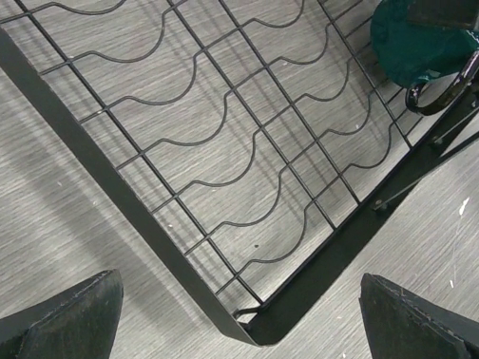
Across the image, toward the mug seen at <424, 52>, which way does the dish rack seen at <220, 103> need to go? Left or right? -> right
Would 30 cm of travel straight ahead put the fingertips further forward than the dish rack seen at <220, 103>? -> yes
